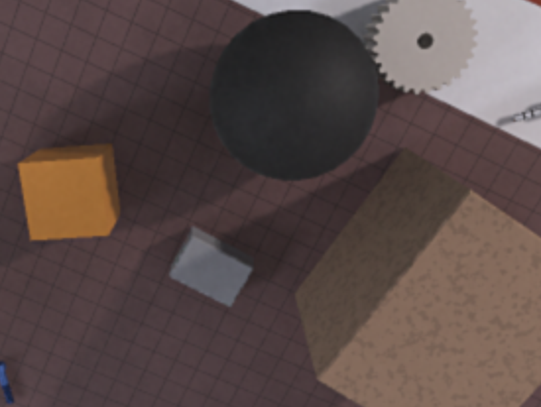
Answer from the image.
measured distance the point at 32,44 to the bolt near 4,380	170 millimeters.
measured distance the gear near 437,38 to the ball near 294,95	79 millimeters.
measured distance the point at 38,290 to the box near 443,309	192 millimeters.
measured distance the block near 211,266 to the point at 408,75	119 millimeters.
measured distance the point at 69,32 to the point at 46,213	81 millimeters.
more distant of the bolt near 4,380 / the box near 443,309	The bolt.
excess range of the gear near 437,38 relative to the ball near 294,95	44 millimeters.
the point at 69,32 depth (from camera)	281 millimeters.
